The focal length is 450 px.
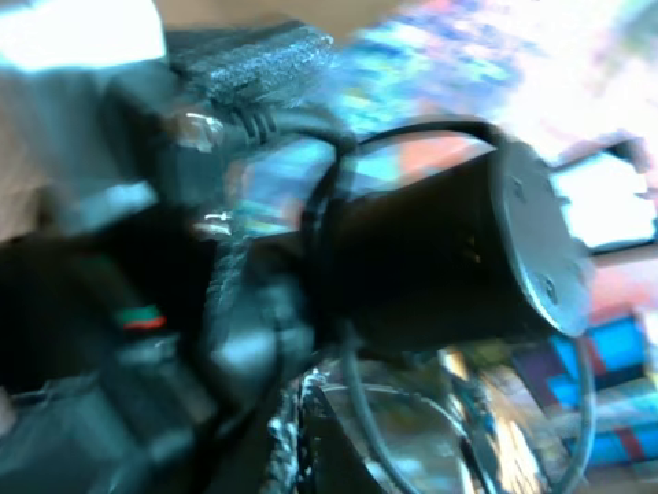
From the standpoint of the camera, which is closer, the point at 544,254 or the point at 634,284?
the point at 544,254

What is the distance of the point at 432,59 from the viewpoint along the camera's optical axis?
0.84m

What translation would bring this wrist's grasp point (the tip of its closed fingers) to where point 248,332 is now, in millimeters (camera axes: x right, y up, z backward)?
(-16, 10, -30)

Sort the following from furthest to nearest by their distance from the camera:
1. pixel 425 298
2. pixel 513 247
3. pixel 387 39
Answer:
pixel 387 39 > pixel 425 298 > pixel 513 247

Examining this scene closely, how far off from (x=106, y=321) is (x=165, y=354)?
0.051ft

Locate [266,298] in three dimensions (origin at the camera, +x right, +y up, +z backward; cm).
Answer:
(-1.9, -1.6, -13.6)

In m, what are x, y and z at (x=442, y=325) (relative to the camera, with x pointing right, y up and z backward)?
(0.033, -0.023, -0.132)

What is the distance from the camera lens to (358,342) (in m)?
0.15

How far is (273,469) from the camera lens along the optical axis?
0.06 meters

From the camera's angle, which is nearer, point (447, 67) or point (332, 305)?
point (332, 305)

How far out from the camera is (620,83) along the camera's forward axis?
0.90 meters

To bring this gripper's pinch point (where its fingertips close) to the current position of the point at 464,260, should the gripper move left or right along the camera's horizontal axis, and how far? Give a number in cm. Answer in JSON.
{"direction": "right", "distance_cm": 4.3}

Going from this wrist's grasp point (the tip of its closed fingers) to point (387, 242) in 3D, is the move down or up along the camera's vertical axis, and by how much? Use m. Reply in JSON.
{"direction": "up", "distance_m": 0.035}

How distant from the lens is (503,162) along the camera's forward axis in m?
0.12

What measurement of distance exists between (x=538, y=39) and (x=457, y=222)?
2.846 ft

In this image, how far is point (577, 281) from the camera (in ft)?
0.43

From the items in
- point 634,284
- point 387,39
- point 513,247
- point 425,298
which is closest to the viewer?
point 513,247

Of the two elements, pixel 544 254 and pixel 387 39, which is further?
pixel 387 39

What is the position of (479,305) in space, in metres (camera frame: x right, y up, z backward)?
(0.040, -0.016, -0.121)

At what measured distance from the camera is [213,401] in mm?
99

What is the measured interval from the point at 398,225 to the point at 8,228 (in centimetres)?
33.6

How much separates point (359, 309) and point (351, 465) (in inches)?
3.34

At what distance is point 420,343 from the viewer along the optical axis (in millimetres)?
141

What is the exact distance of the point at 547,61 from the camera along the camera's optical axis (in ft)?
2.81

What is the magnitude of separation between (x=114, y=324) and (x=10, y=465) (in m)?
0.04

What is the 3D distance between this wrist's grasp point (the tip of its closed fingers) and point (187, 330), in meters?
0.03

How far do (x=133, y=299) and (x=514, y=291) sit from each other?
94 millimetres
